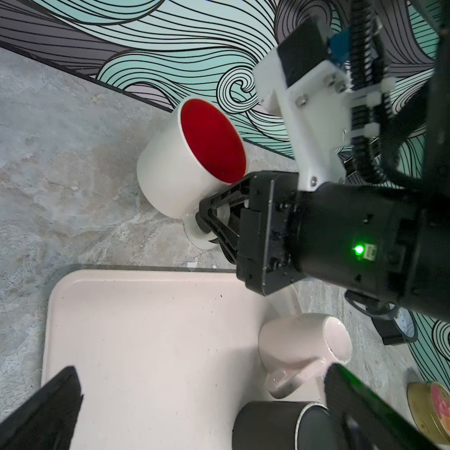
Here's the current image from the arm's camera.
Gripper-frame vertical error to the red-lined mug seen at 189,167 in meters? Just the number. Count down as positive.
-0.039
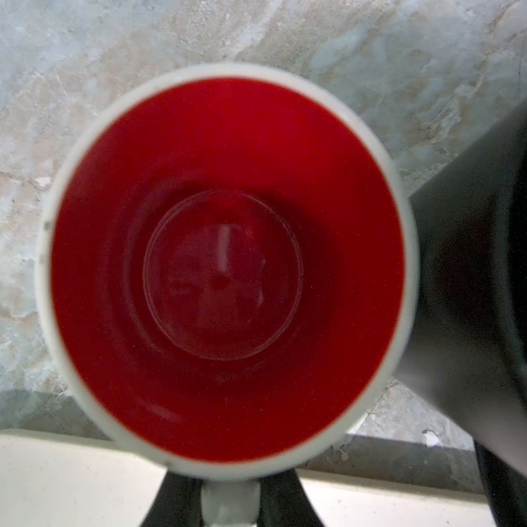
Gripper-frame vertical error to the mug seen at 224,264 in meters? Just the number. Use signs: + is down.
-0.026
